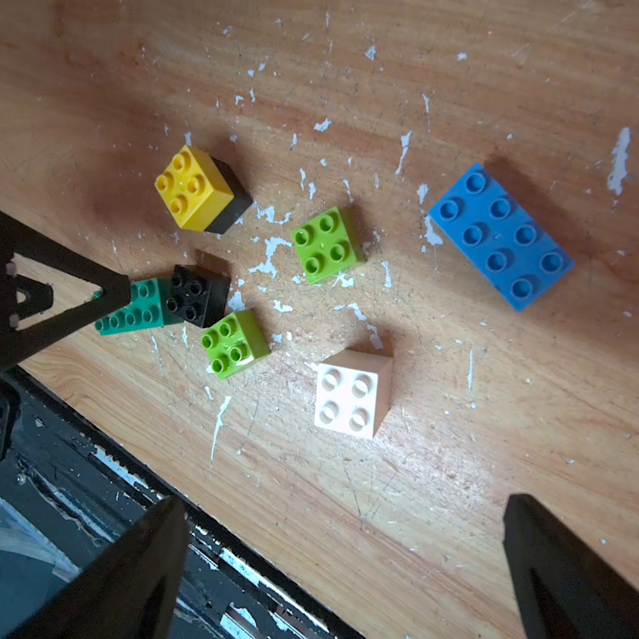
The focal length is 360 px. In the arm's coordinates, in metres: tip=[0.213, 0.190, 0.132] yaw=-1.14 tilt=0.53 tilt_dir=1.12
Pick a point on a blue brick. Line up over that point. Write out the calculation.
Blue brick: at (491, 229)
Going straight down, the gripper lands at: (419, 393)
Offset right in the image ≈ 0.037 m
Offset up in the image ≈ 0.082 m
Image right, in the arm's axes = (cos(yaw), sin(yaw)) = (cos(-1.14), sin(-1.14)) = (0.418, -0.909)
Image up, in the arm's axes = (-sin(yaw), cos(yaw)) = (0.909, 0.418)
Move = offset right * image right + offset up * image up = 0.037 * (0.418, -0.909) + 0.082 * (0.909, 0.418) = (0.090, 0.001) m
New position = tip + move = (0.213, 0.190) + (0.090, 0.001) = (0.303, 0.191) m
Distance to move = sqrt(0.090^2 + 0.001^2) = 0.090 m
Lined up to begin with (within 0.02 m)? 0.090 >= 0.02, so no
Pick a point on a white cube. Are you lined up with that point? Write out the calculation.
White cube: at (353, 378)
Going straight down, the gripper lands at: (419, 393)
Offset right in the image ≈ -0.026 m
Offset up in the image ≈ 0.014 m
Image right, in the arm's axes = (cos(yaw), sin(yaw)) = (cos(-1.14), sin(-1.14)) = (0.418, -0.909)
Image up, in the arm's axes = (-sin(yaw), cos(yaw)) = (0.909, 0.418)
Move = offset right * image right + offset up * image up = -0.026 * (0.418, -0.909) + 0.014 * (0.909, 0.418) = (0.002, 0.029) m
New position = tip + move = (0.213, 0.190) + (0.002, 0.029) = (0.215, 0.219) m
Distance to move = sqrt(0.002^2 + 0.029^2) = 0.029 m
Lined up (within 0.02 m)? 0.029 >= 0.02, so no
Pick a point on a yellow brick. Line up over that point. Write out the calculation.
Yellow brick: at (193, 189)
Going straight down, the gripper lands at: (419, 393)
Offset right in the image ≈ -0.123 m
Offset up in the image ≈ 0.108 m
Image right, in the arm's axes = (cos(yaw), sin(yaw)) = (cos(-1.14), sin(-1.14)) = (0.418, -0.909)
Image up, in the arm's axes = (-sin(yaw), cos(yaw)) = (0.909, 0.418)
Move = offset right * image right + offset up * image up = -0.123 * (0.418, -0.909) + 0.108 * (0.909, 0.418) = (0.047, 0.157) m
New position = tip + move = (0.213, 0.190) + (0.047, 0.157) = (0.260, 0.347) m
Distance to move = sqrt(0.047^2 + 0.157^2) = 0.164 m
Lined up to begin with (within 0.02 m)? 0.164 >= 0.02, so no
